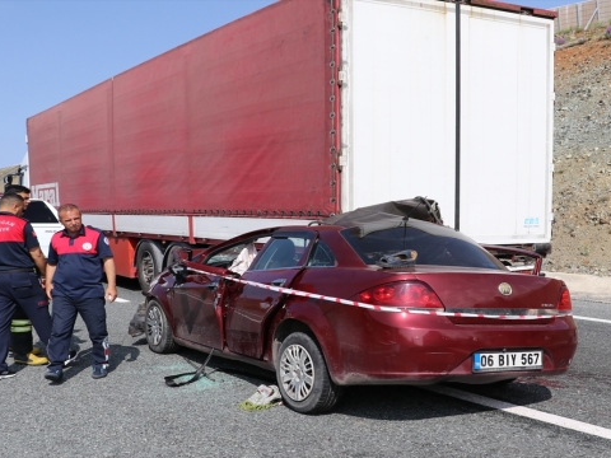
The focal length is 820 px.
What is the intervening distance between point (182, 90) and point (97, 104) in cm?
388

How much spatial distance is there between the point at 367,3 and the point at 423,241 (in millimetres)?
3578

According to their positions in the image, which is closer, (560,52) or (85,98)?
(85,98)

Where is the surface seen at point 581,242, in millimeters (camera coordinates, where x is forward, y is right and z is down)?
(22375, 7508, 364)

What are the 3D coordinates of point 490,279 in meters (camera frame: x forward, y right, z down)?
(5.56, 1.25, 0.34)

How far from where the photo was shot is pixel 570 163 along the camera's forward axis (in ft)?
89.1

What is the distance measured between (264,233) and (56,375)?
214cm

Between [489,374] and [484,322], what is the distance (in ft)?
1.13

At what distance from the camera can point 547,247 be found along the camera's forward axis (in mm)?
10422

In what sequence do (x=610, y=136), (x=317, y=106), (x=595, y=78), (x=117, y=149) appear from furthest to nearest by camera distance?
(x=595, y=78) → (x=610, y=136) → (x=117, y=149) → (x=317, y=106)

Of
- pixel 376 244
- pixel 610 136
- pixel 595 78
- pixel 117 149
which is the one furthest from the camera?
pixel 595 78

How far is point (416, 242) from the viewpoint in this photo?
6219 mm

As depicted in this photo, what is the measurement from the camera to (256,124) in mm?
10398

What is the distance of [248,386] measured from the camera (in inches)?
267

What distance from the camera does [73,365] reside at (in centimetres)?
788

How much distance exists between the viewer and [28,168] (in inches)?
806

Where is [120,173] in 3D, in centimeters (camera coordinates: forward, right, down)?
(1492, -337, -101)

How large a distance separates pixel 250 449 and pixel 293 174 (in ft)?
16.5

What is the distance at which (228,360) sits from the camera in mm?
7832

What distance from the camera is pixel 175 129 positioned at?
12773 millimetres

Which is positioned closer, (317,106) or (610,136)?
(317,106)

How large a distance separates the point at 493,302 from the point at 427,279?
0.49 metres

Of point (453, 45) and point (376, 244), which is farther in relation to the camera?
point (453, 45)
